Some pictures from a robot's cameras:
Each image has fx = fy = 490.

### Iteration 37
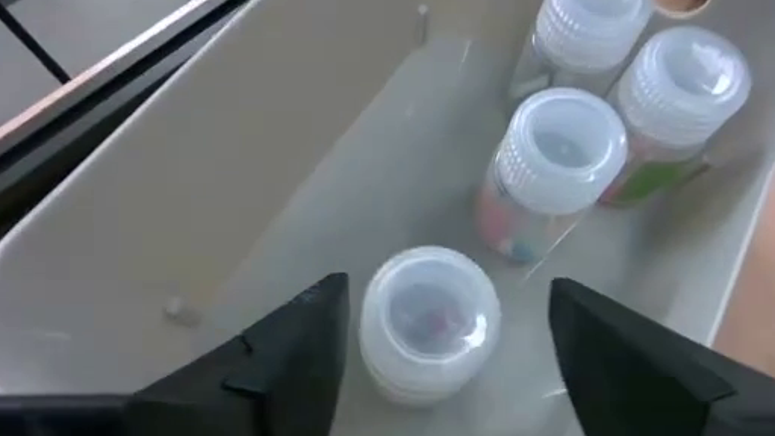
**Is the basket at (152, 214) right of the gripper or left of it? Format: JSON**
{"estimate": "left"}

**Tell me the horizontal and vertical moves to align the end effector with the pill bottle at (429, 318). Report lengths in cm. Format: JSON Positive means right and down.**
{"right_cm": -0.6, "down_cm": 1.0}

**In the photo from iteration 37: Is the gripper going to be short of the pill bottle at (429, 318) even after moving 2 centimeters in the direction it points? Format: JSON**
{"estimate": false}


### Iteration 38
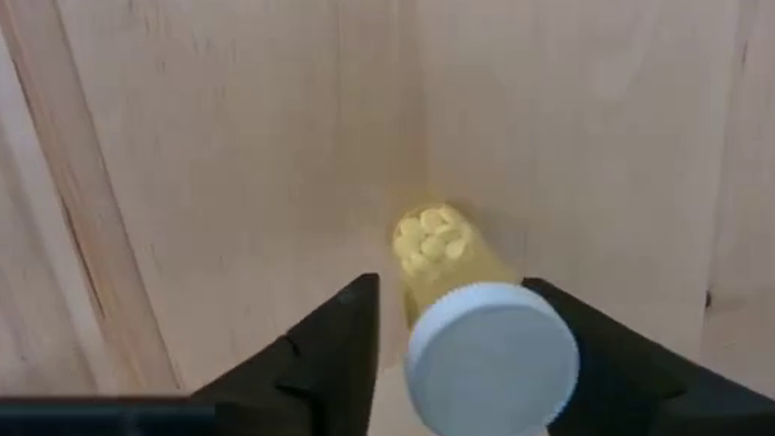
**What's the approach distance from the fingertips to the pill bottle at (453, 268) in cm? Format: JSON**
{"estimate_cm": 1.5}

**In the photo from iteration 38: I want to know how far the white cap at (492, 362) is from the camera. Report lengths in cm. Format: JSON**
{"estimate_cm": 7.6}


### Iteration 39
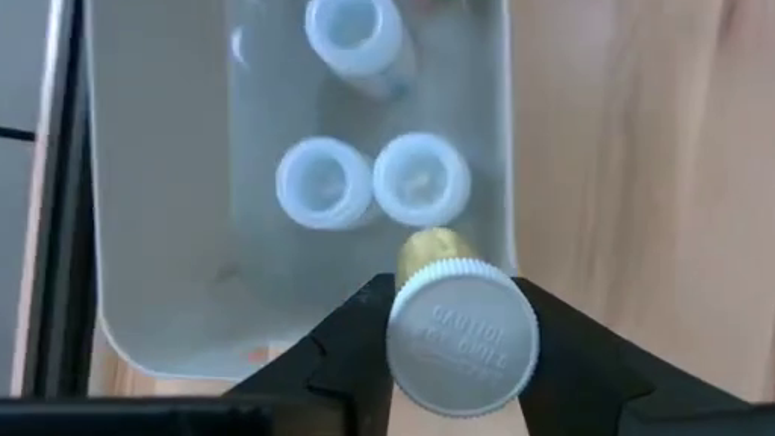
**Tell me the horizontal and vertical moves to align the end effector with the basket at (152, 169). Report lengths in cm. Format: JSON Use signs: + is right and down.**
{"right_cm": -11.0, "down_cm": -0.9}

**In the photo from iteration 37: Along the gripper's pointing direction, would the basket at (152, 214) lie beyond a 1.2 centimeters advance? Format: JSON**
{"estimate": true}

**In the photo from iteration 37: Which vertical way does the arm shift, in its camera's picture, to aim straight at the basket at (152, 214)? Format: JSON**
{"estimate": "up"}

